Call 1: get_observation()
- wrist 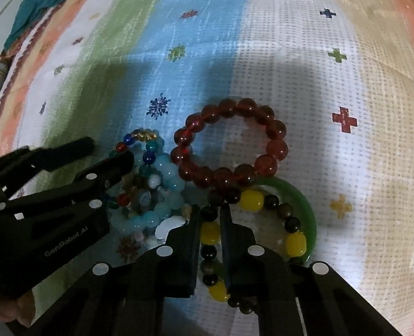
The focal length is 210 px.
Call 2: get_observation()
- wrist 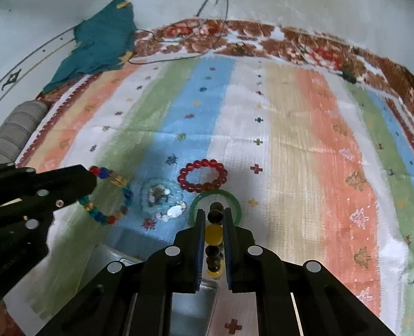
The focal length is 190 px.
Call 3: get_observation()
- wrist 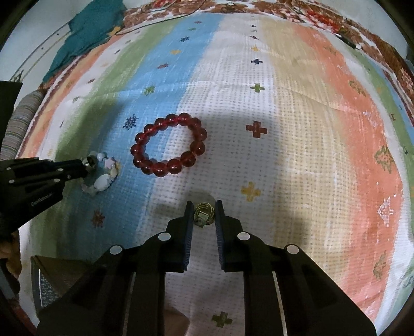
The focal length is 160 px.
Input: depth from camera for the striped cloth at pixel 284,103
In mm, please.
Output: 148 mm.
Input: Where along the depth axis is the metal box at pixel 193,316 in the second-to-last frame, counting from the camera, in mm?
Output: 172 mm.
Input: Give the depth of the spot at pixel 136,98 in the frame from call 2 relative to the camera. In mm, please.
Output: 449 mm.
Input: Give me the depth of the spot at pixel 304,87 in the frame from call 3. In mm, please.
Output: 155 mm.
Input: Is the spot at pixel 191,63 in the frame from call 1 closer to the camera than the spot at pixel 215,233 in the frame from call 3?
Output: Nope.
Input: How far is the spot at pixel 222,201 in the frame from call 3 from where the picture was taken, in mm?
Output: 123 mm.
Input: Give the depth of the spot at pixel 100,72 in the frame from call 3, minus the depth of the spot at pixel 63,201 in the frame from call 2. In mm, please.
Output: 158 mm.
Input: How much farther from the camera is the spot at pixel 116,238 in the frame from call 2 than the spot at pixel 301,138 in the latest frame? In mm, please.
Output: 106 mm.
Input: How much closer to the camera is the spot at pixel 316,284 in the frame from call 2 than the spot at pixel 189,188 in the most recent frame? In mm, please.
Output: 80 mm.
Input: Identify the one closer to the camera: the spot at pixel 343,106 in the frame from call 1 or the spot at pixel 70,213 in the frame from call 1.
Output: The spot at pixel 70,213 in the frame from call 1.
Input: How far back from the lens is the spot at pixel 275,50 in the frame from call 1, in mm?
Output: 141 mm.
